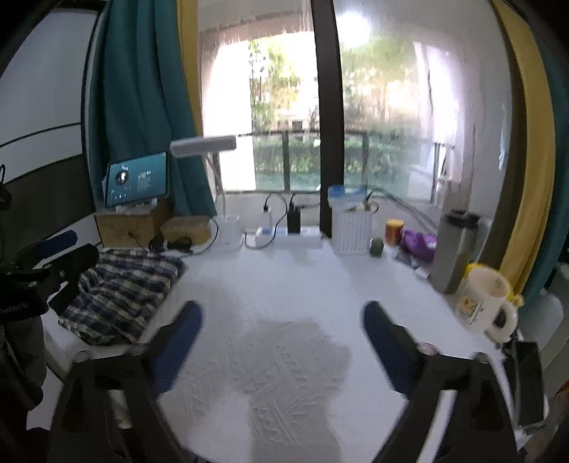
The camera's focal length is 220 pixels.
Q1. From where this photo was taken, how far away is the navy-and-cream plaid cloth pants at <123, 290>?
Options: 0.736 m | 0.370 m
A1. 0.370 m

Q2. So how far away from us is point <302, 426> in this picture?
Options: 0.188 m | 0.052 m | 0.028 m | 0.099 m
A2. 0.188 m

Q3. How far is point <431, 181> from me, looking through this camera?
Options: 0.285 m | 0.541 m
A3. 0.541 m

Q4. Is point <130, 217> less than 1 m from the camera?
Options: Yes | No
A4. Yes

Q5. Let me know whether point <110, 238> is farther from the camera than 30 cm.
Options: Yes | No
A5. Yes

